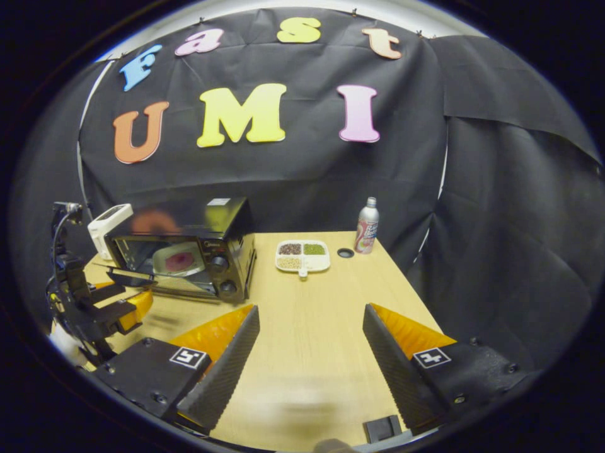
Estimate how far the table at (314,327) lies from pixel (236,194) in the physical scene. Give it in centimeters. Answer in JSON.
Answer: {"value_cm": 62.6}
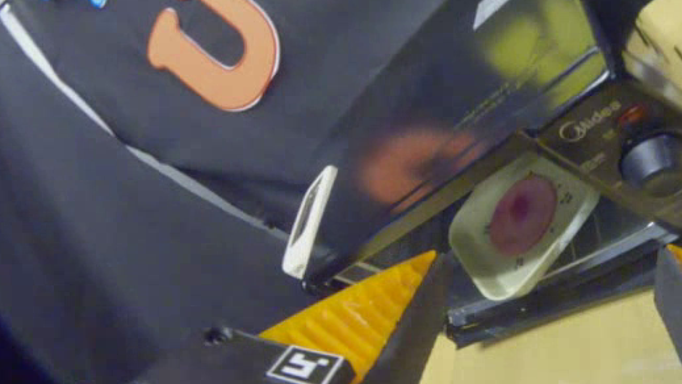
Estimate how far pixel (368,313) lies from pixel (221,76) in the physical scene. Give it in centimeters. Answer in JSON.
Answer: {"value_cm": 87.4}
